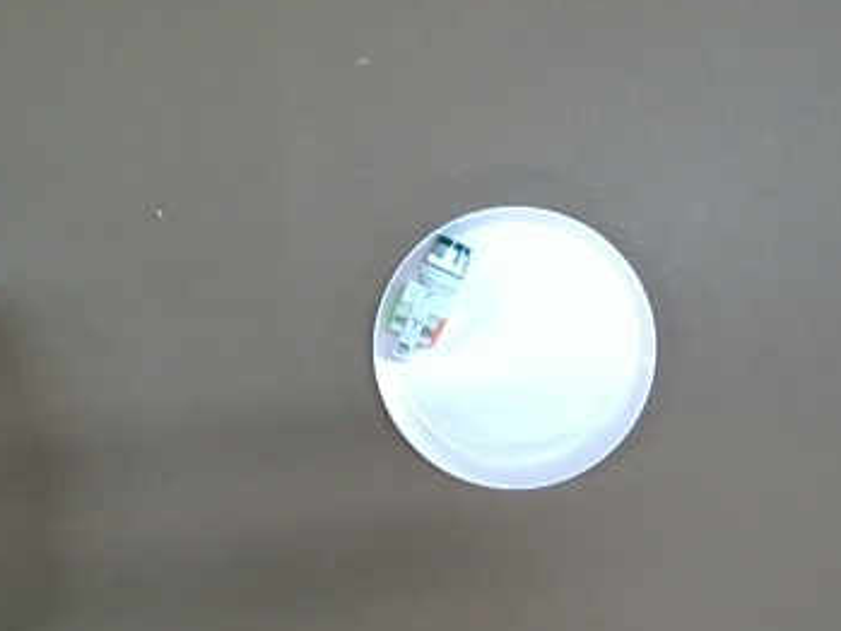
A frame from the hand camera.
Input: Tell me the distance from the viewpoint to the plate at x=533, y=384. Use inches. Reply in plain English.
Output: Roughly 24.5in.
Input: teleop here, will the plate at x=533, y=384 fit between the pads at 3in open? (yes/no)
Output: no
